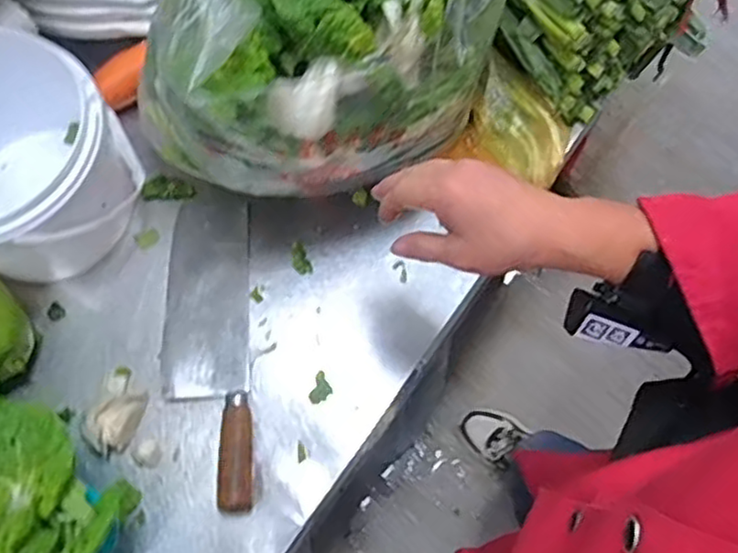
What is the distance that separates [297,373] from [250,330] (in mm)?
62

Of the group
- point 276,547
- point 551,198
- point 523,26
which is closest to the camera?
point 551,198

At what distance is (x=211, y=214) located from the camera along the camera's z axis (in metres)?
0.727

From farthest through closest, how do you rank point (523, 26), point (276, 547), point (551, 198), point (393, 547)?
point (393, 547)
point (523, 26)
point (276, 547)
point (551, 198)

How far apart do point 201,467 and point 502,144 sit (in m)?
0.434

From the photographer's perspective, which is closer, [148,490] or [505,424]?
[148,490]

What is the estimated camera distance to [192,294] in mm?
693

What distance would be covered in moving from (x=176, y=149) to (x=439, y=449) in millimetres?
989

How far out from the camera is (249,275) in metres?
0.700

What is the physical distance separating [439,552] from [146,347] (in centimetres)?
92.4

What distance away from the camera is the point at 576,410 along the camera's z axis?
1496 millimetres

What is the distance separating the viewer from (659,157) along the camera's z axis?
5.746ft

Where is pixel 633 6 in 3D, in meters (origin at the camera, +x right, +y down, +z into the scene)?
(0.273, -0.279, 0.709)

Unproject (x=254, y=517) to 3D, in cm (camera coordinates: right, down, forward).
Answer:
(-10.4, 21.8, 61.9)

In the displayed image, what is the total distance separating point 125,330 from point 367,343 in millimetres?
241

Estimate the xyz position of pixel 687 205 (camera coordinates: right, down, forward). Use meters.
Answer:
(0.193, -0.043, 0.417)

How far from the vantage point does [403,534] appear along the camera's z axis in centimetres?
138.4

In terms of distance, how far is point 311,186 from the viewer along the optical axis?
0.638 m

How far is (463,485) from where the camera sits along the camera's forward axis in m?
1.414

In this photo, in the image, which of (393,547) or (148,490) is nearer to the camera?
(148,490)

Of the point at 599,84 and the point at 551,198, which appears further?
the point at 599,84

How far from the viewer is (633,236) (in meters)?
0.420

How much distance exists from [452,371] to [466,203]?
107.5 centimetres
